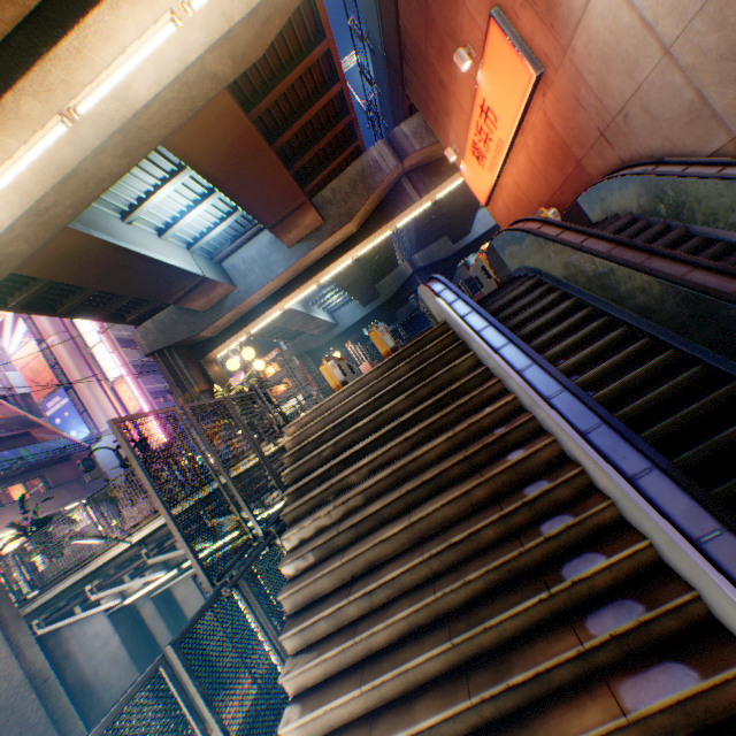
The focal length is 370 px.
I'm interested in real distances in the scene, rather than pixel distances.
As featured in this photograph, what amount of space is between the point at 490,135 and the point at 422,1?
378cm

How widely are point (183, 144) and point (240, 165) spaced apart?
2048 millimetres

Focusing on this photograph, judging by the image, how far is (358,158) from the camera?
18.1 m

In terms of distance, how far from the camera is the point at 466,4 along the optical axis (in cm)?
825

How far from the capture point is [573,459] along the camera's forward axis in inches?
156

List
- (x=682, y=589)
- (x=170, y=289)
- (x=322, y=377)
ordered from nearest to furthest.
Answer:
1. (x=682, y=589)
2. (x=170, y=289)
3. (x=322, y=377)

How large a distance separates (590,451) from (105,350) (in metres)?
37.5

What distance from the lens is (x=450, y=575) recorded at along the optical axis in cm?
389

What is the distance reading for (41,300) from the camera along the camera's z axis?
14008mm

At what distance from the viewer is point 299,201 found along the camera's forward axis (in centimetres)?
1496

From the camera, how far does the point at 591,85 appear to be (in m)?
6.58

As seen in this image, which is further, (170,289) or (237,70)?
(170,289)

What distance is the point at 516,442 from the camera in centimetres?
461

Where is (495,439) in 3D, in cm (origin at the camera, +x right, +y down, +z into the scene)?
(160, 91, 464)

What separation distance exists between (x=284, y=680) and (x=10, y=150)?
29.0 ft

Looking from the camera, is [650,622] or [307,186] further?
[307,186]

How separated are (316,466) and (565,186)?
8.80 metres

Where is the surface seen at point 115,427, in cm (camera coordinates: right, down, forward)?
(-304, 71, 443)

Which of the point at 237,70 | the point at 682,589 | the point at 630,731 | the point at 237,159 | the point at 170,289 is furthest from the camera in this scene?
the point at 170,289

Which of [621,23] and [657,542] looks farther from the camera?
[621,23]

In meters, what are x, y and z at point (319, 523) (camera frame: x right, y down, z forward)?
(-0.72, 2.29, 5.41)

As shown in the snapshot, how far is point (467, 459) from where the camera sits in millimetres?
4703

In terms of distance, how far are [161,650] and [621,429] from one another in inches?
593
